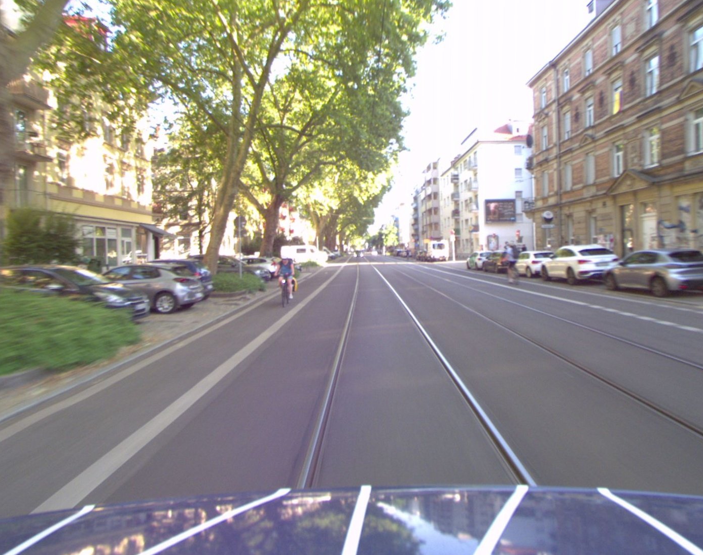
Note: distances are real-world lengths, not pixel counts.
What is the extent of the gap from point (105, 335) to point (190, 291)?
5.47 m

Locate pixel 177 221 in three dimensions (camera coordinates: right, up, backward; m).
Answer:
(-19.50, 6.44, -52.30)

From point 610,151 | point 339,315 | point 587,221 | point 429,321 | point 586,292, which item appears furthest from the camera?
point 587,221

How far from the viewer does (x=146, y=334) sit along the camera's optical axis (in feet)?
35.3

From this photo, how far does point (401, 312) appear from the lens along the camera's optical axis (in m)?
12.2

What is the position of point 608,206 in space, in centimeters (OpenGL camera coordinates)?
(1552, 432, -2717)

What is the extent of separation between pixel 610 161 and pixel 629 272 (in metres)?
14.9

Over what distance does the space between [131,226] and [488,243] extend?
3841 centimetres

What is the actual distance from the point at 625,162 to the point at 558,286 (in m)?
10.8

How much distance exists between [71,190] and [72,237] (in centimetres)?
842

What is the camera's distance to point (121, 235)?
33391 mm

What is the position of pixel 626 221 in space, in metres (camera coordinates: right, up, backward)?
(16.03, 3.29, -26.18)

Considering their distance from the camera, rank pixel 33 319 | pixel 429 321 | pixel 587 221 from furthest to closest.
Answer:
1. pixel 587 221
2. pixel 429 321
3. pixel 33 319

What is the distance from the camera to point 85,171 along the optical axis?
29.2 meters

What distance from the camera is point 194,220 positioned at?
172 ft

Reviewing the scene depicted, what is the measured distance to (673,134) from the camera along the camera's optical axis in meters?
21.2

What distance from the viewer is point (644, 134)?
23.2 m

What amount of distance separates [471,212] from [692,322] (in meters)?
52.4

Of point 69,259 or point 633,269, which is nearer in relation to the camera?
point 633,269

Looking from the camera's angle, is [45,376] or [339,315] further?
[339,315]

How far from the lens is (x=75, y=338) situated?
25.3 ft

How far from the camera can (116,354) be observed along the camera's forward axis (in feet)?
26.4

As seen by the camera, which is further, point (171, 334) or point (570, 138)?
point (570, 138)
